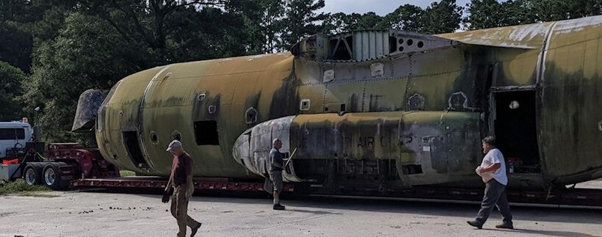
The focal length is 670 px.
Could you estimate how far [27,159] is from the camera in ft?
85.2

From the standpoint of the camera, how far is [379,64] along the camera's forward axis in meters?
16.2

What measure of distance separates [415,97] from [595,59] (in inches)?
154

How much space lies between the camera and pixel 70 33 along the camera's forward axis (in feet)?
129

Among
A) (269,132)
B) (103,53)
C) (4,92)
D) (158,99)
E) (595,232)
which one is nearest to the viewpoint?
(595,232)

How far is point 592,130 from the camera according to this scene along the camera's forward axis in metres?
13.1

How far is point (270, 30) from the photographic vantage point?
256 feet

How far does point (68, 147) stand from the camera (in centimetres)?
2487

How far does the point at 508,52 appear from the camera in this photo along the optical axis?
572 inches

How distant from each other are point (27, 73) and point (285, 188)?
6853 centimetres

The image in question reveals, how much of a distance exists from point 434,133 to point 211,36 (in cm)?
3067

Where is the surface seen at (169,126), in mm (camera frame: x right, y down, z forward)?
(-3830, 236, 19628)

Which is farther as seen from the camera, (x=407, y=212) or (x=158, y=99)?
(x=158, y=99)

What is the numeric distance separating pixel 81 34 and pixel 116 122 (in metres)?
19.9

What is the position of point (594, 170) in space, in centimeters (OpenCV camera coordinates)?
(587, 104, 1348)

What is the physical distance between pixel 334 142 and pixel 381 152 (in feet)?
3.97

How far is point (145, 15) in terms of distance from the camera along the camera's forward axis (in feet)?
147

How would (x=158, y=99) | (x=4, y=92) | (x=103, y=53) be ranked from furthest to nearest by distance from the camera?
(x=4, y=92) > (x=103, y=53) > (x=158, y=99)

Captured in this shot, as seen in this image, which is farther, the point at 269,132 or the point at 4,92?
the point at 4,92

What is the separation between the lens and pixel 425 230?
1223 centimetres

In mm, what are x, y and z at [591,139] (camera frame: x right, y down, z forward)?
(5701, 418, 13204)

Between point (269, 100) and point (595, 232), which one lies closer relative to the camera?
point (595, 232)

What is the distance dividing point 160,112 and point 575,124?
11.7m
